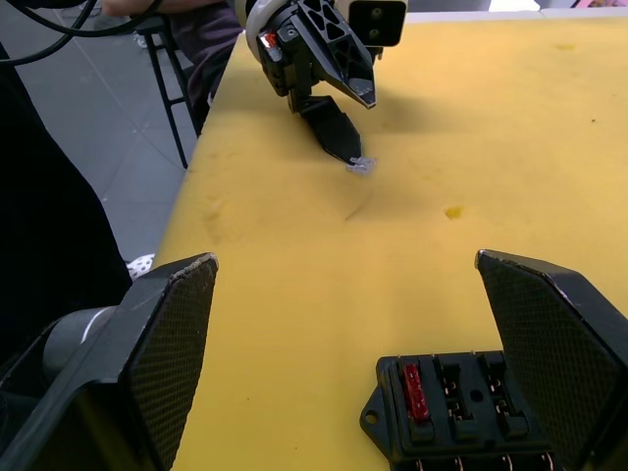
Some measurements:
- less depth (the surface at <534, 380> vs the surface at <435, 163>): The surface at <534, 380>.
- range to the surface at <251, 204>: 25.2cm.
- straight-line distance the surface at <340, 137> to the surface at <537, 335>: 23.8cm.
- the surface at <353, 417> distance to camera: 16.2cm.
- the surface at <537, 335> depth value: 7.7cm.
